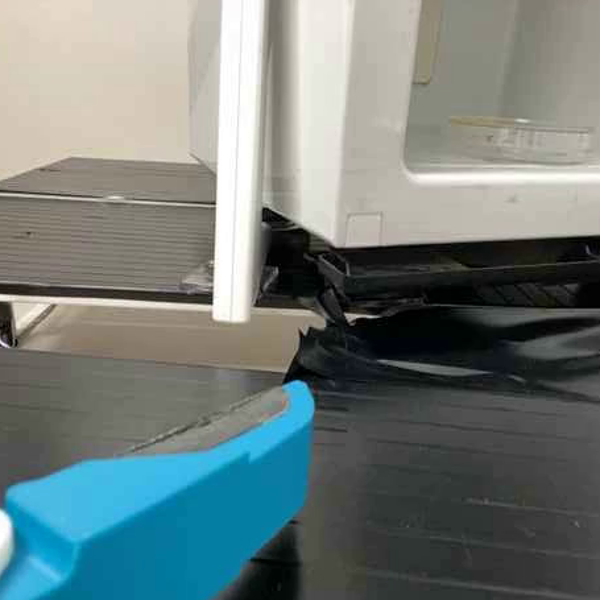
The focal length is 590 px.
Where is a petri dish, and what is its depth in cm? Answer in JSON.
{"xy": [483, 137], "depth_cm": 42.0}
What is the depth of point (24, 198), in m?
0.60
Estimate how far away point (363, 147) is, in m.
0.28
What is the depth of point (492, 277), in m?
0.33
